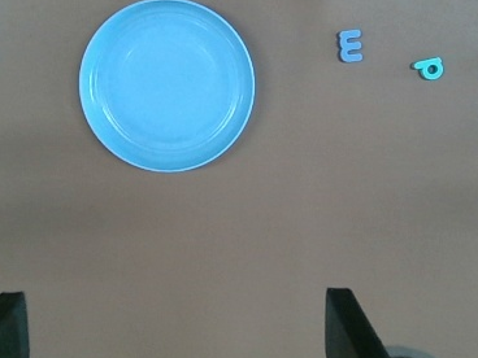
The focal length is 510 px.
Question: For the tool to point directly at the blue plate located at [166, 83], does it move up or down in the camera picture?
Options: up | down
Answer: up

Question: Does the TCP fall short of the blue plate after 20 cm along its heading?
Options: No | Yes
Answer: Yes

Question: Does the blue plate appear on the left or right relative to the tool tip?
Options: left | right
Answer: left

